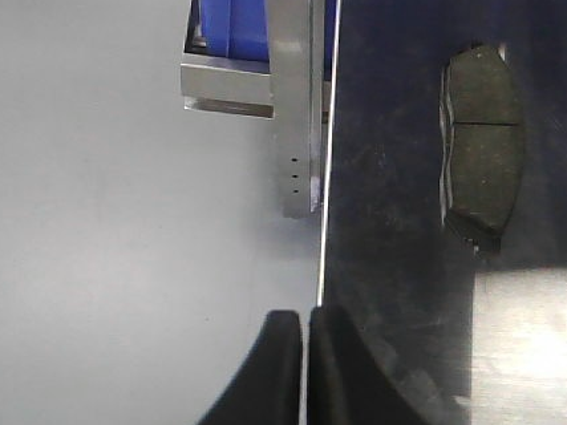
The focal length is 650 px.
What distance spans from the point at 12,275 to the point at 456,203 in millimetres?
1056

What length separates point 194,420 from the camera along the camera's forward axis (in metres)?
1.04

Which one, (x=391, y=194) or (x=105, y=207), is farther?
(x=105, y=207)

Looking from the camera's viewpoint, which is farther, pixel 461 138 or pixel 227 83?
pixel 227 83

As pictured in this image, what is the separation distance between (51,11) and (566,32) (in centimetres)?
134.8

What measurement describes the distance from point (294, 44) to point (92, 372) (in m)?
0.67

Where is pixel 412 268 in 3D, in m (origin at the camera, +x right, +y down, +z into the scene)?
(0.054, 0.024, 0.276)

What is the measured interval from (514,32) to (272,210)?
88.9 centimetres

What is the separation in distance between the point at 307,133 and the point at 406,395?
0.63 metres

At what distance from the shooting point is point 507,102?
0.985 ft

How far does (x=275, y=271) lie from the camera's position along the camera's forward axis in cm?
114.8

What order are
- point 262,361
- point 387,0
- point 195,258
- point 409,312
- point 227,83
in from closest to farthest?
point 262,361
point 409,312
point 387,0
point 227,83
point 195,258

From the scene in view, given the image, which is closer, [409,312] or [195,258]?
[409,312]

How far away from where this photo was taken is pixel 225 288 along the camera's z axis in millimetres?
1140

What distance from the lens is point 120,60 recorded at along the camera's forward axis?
1.38m

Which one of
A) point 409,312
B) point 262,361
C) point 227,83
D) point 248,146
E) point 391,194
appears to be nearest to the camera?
point 262,361

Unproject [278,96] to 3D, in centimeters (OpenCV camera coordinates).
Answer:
(-0.7, -14.0, 78.1)

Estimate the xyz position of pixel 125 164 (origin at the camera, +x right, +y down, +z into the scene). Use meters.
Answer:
(-0.303, -0.093, 1.264)

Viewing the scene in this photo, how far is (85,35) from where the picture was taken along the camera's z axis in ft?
4.64

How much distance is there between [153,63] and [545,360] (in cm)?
123.7

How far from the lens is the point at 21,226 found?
1218 millimetres

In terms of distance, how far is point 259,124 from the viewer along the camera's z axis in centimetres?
128.3

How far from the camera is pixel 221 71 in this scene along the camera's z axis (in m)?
0.86
